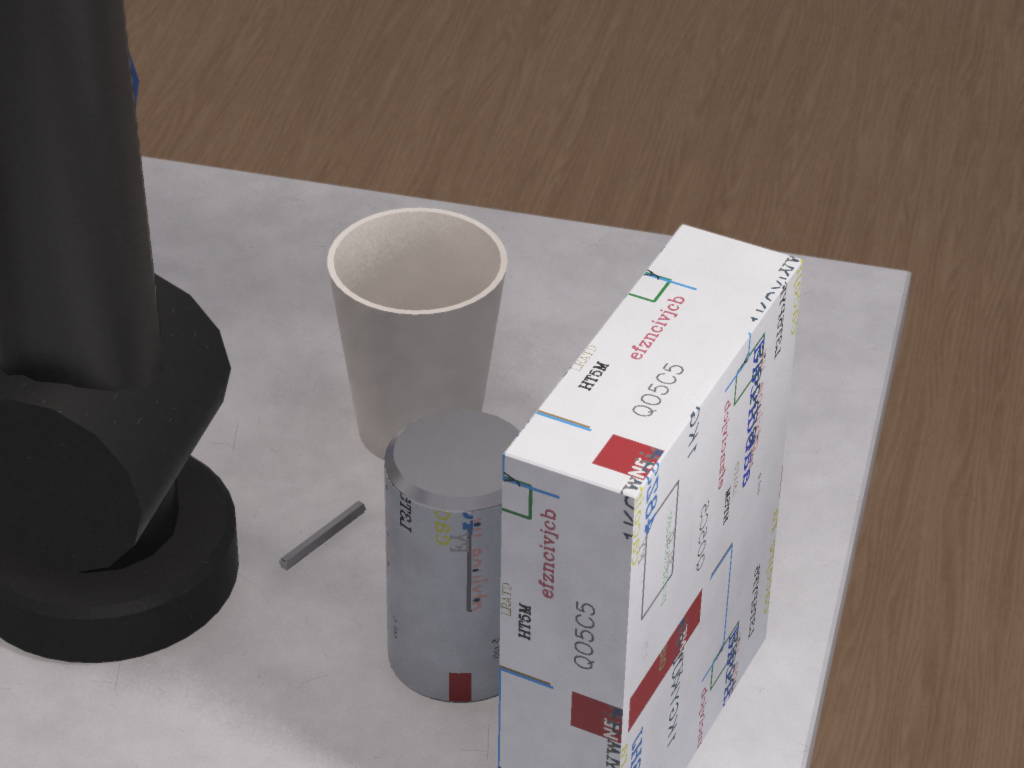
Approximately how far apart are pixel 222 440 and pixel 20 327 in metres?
0.225

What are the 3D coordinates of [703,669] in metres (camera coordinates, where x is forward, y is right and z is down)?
(1.191, 0.082, 0.122)

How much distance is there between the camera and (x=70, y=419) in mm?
1176

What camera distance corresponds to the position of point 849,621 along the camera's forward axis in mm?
2341

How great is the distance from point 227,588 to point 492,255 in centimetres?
20.7

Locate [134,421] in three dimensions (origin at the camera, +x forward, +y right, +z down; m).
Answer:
(1.198, -0.162, 0.016)

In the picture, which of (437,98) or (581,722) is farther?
(437,98)

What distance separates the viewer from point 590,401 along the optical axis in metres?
1.068

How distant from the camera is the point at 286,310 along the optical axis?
1467 millimetres

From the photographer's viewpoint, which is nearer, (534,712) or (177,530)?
(534,712)

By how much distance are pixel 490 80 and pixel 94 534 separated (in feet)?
5.982

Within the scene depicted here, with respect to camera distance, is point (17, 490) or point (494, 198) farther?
point (494, 198)

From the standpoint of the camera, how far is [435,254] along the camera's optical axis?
1370 millimetres

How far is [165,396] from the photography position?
3.998 feet

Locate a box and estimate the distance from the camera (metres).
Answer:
(648, 515), 1.048 metres

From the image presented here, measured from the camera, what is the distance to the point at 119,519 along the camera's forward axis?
1.204 meters

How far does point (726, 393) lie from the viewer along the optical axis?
3.599 feet

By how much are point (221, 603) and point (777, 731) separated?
10.30 inches
